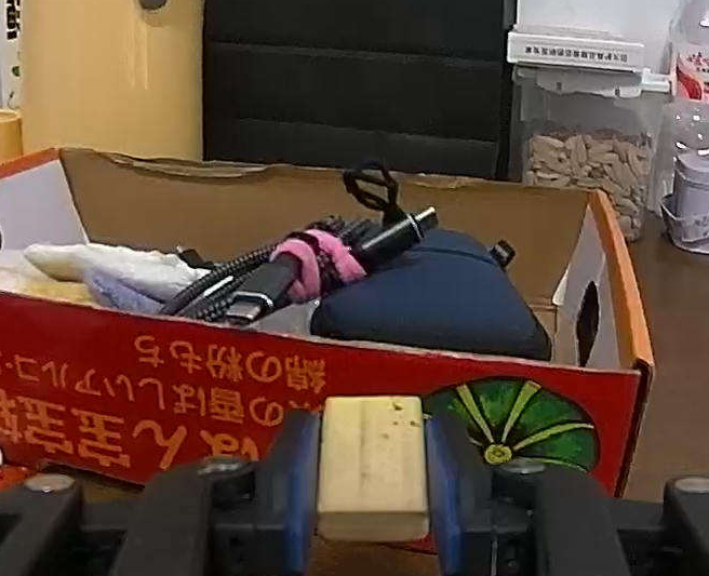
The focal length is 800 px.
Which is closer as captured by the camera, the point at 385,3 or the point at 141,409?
the point at 141,409

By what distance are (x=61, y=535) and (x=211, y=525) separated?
17 mm

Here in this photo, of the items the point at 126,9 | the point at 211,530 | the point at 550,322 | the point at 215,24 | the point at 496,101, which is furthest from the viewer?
the point at 215,24

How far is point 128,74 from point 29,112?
0.089 meters

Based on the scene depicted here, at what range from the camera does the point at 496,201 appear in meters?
0.427

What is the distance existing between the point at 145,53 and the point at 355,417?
467mm

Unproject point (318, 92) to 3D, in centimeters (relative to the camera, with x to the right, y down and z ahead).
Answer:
(-3.0, -15.7, 63.6)

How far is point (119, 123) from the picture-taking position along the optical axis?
54.1 centimetres

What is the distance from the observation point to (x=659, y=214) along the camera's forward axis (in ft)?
2.087

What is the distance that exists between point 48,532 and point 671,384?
336 mm

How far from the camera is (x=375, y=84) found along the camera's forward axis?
2.034 feet

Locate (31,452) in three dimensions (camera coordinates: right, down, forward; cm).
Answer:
(-11.4, 5.9, 26.6)

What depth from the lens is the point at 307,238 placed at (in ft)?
0.843

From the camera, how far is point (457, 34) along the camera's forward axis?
1.926 feet

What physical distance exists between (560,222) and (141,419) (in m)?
0.262

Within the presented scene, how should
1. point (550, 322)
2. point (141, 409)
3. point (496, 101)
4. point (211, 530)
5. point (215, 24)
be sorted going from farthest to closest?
point (215, 24), point (496, 101), point (550, 322), point (141, 409), point (211, 530)

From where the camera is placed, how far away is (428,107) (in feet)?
2.005

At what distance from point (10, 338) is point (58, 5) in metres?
0.355

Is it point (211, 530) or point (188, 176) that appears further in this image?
point (188, 176)

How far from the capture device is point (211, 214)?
0.468m

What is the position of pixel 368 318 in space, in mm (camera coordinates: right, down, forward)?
(4, 9, 235)

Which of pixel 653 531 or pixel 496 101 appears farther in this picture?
pixel 496 101

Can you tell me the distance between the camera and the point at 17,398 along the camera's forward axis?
0.257m
